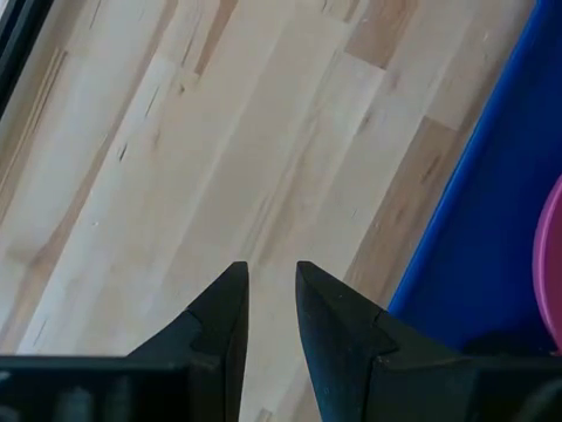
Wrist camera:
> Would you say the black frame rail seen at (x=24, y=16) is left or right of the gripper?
Left
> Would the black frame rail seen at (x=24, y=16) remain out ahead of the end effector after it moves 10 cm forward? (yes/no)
Yes
